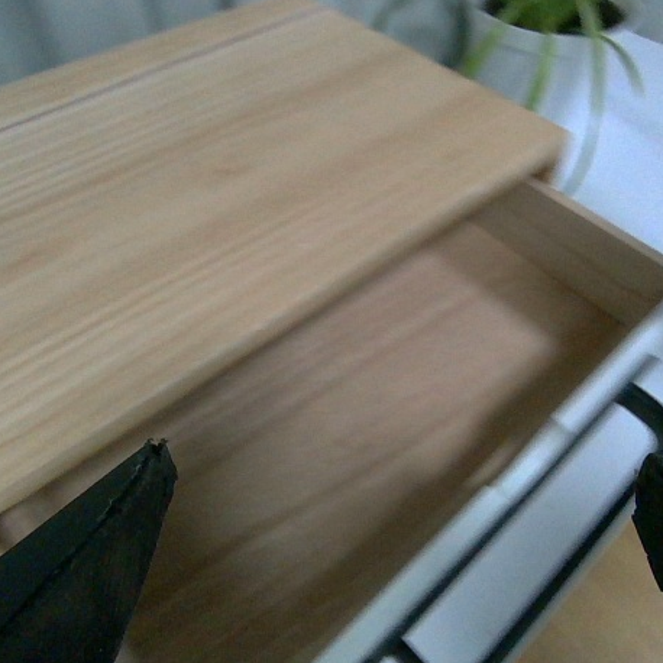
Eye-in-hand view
Query: what's the forward distance to the handle located at column 653, row 407 from the fingertips along the tool axis
(in centimetres) No need to be exact. Digits only.
Result: 15
Query: Which way must you shift to be aligned with the handle located at column 653, row 407: left or right?
Result: right
